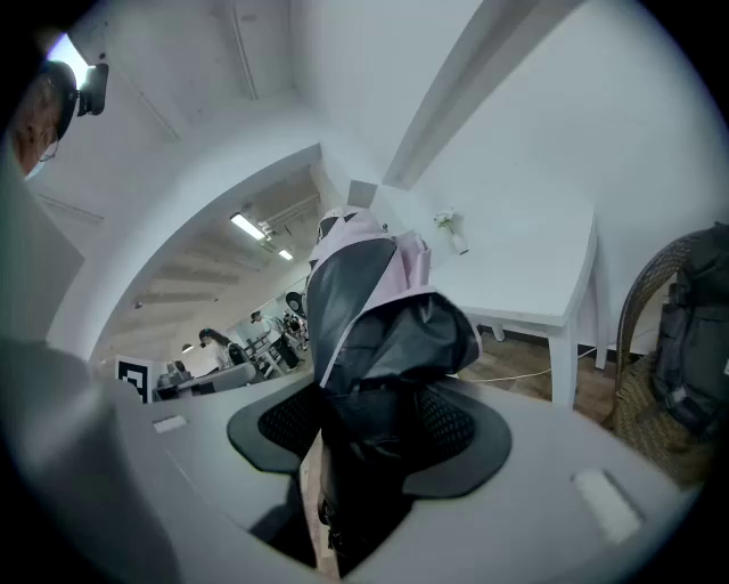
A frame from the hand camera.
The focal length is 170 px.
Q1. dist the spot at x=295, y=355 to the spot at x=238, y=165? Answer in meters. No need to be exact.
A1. approx. 4.00 meters

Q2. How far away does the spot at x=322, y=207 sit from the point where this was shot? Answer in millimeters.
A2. approx. 3627 millimeters

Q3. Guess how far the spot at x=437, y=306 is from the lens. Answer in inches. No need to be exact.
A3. approx. 3 inches

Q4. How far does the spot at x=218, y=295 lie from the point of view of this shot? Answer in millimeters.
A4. approx. 4623 millimeters

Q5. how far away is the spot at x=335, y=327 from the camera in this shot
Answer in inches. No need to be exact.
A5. approx. 3 inches

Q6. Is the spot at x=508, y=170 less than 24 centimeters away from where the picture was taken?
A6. no

